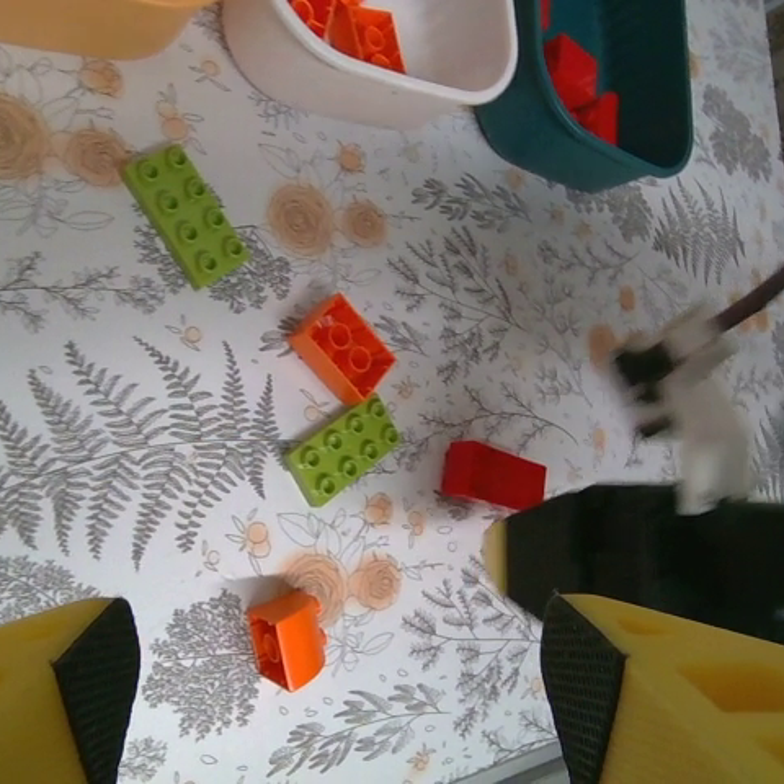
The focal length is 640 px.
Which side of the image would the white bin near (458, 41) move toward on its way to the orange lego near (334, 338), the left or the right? left
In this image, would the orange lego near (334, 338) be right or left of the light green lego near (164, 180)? right
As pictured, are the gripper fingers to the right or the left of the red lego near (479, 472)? left
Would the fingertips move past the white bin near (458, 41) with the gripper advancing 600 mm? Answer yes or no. yes
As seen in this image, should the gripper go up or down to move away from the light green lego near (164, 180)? down
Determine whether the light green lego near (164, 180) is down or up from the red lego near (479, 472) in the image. up
